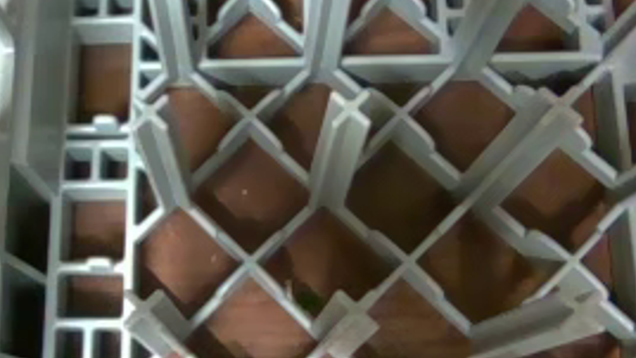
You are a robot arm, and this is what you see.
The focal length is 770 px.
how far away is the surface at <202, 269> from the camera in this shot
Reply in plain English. The depth is 28.3 cm.
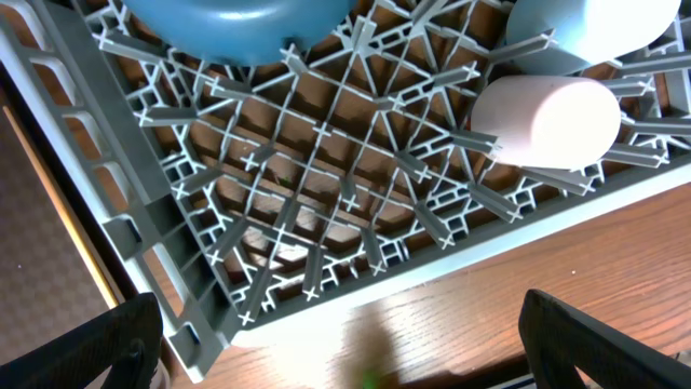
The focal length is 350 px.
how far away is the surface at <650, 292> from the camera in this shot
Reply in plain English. The depth is 37.2 cm.
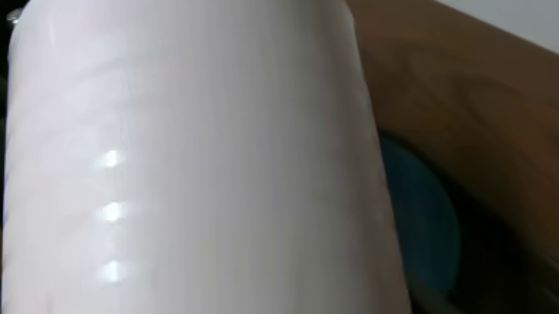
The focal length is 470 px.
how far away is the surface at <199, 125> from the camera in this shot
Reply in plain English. The depth is 6.8 cm.
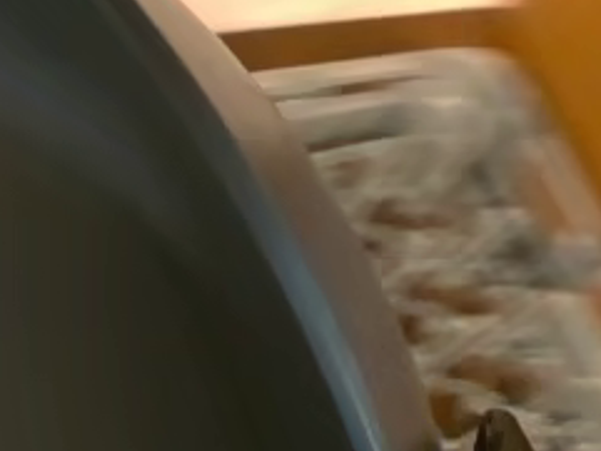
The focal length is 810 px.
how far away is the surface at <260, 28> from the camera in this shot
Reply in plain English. The depth is 55.6 cm.
